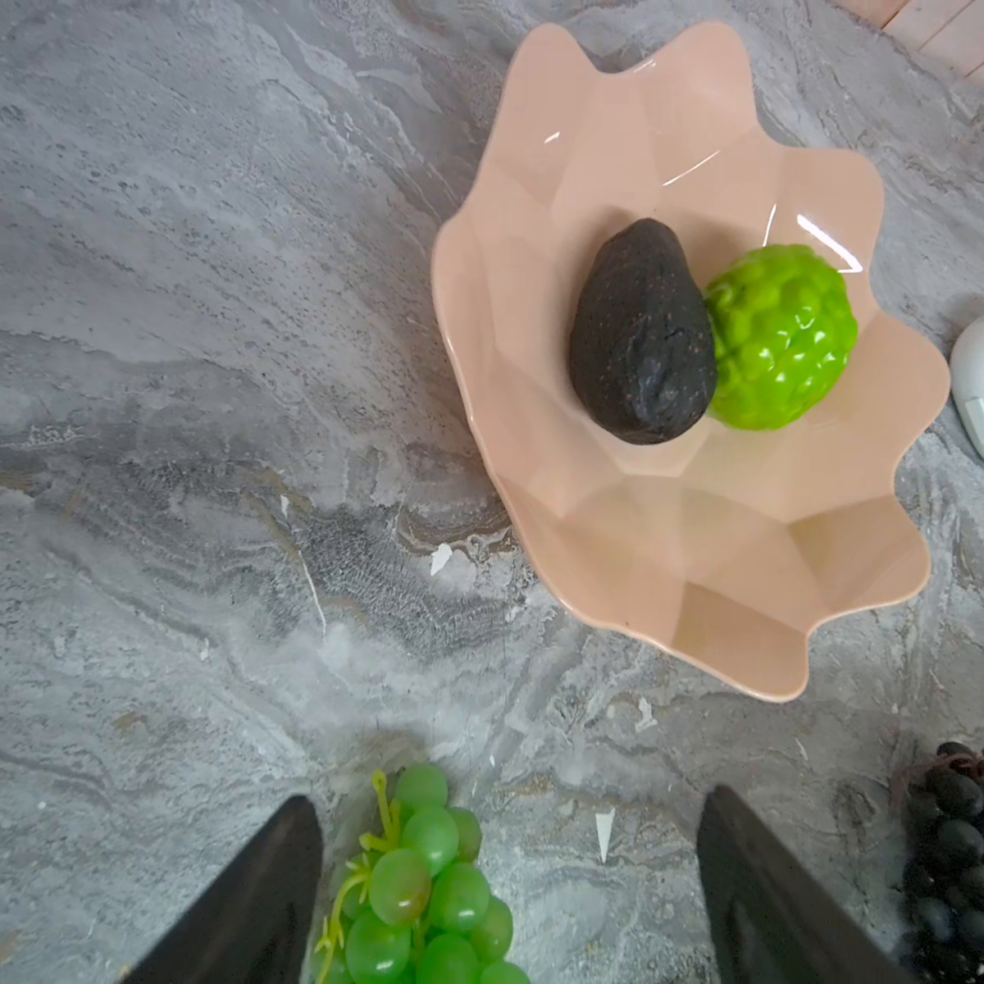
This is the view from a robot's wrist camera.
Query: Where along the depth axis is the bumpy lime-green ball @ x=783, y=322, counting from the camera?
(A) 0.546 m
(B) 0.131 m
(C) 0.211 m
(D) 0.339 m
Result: C
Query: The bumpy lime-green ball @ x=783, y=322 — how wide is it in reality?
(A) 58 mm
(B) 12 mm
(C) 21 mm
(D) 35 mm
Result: A
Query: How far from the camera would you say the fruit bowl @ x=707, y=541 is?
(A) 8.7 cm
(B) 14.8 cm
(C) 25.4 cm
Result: C
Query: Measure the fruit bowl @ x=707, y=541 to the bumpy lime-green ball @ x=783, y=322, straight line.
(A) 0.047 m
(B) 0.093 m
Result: B
